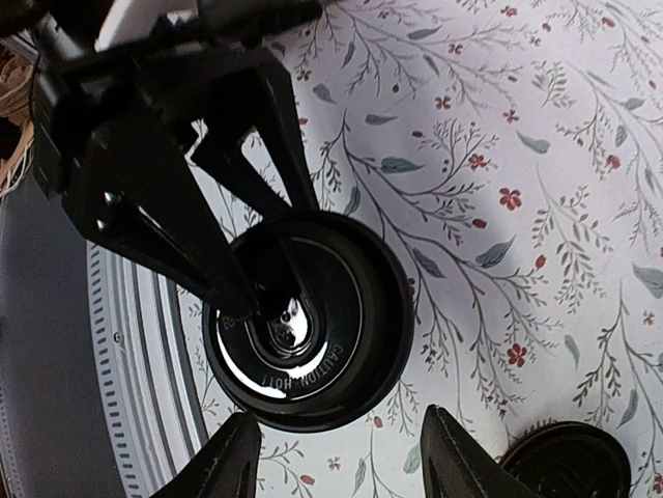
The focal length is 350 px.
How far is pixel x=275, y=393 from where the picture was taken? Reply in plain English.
I'd say 118 millimetres.
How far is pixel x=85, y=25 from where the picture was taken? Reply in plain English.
I'd say 85 millimetres.
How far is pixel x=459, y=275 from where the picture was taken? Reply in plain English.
I'd say 220 millimetres.
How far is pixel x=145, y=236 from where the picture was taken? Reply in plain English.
I'd say 122 millimetres.
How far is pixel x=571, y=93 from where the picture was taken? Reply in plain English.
I'd say 221 millimetres.
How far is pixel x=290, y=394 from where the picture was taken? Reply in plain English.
I'd say 116 millimetres.
